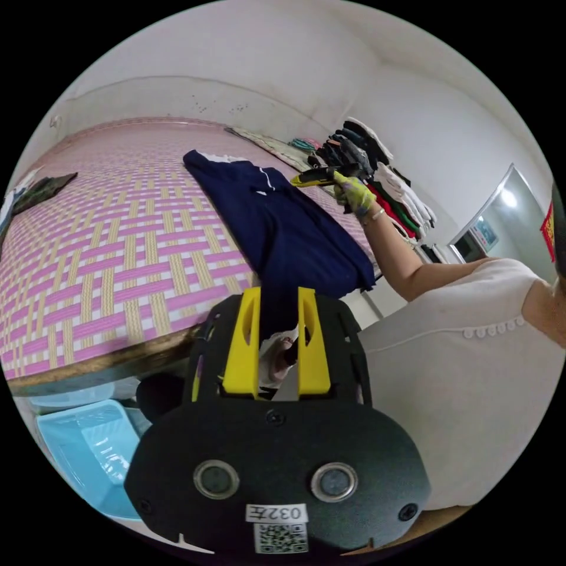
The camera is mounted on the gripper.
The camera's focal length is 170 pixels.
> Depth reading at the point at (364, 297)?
194.9 cm
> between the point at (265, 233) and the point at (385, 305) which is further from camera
the point at (385, 305)
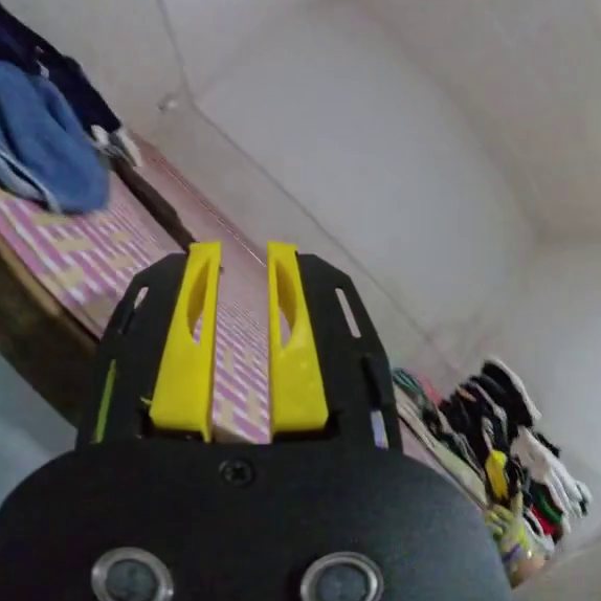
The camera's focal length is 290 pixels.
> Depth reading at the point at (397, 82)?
198.6 cm
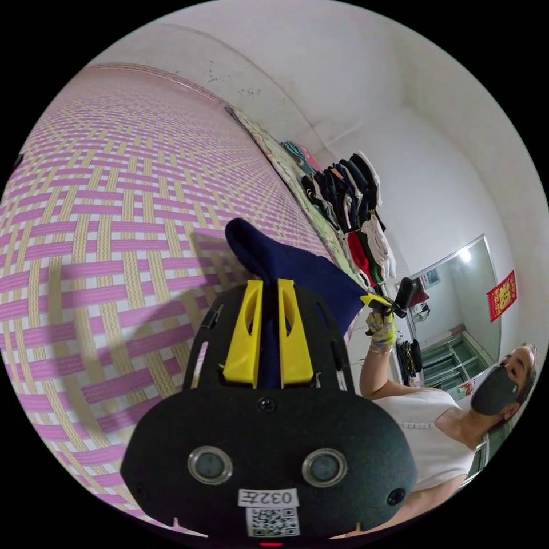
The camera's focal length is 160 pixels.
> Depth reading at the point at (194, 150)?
32.4 cm
